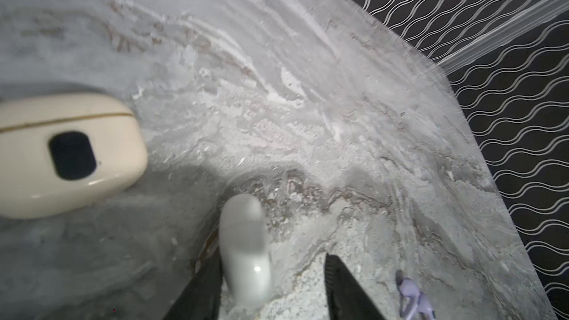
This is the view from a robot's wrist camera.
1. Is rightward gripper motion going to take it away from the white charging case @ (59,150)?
yes
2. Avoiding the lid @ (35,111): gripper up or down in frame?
down
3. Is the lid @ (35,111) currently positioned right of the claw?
no
